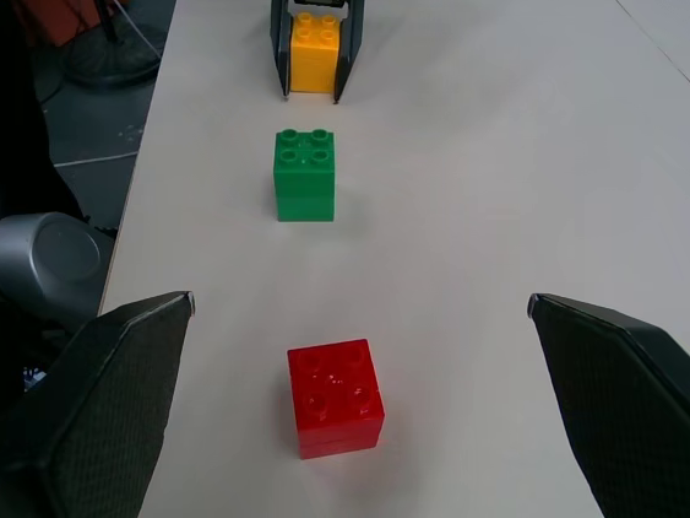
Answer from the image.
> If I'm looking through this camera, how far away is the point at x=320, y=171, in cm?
I'd estimate 23.6 cm.
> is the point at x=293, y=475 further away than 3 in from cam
yes
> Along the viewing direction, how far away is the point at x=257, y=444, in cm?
19.3 cm or so.
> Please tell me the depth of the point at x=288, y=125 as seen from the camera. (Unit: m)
Depth: 0.317 m.
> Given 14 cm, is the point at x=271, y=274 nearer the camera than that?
no
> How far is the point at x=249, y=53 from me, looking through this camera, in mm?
The point at x=249, y=53 sits about 363 mm away.
